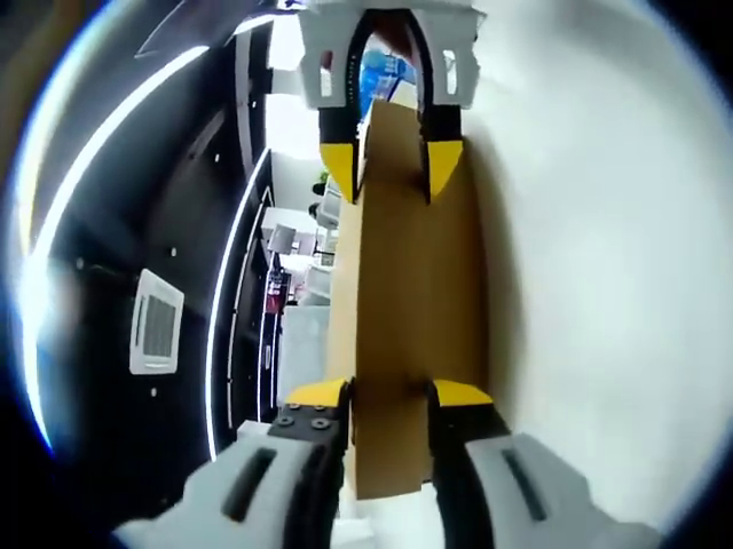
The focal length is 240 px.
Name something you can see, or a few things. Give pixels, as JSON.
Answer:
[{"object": "white table", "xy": [596, 275]}, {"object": "air vent", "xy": [155, 326]}]

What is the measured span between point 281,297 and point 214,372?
84.15 inches

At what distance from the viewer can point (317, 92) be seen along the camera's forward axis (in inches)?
3.77

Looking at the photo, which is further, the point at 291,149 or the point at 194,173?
the point at 291,149

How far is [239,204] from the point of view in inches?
160.16

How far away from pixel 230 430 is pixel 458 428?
5.64 meters

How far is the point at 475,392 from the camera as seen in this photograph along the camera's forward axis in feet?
0.30

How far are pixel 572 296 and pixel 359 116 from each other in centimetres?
14.8

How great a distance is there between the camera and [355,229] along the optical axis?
0.15 metres

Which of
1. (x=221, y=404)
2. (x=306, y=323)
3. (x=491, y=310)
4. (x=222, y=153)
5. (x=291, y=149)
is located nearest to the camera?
(x=491, y=310)

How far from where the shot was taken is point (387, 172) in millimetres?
149

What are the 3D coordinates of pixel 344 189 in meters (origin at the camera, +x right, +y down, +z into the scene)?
(-0.025, -0.057, 0.146)

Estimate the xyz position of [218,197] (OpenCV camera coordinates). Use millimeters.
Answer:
(-2792, -1371, 3212)

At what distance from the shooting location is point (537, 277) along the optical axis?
117 millimetres

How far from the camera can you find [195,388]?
2509 millimetres

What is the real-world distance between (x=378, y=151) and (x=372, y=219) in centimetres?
5.5

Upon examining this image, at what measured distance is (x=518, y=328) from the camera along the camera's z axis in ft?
0.41

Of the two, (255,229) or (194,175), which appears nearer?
(194,175)
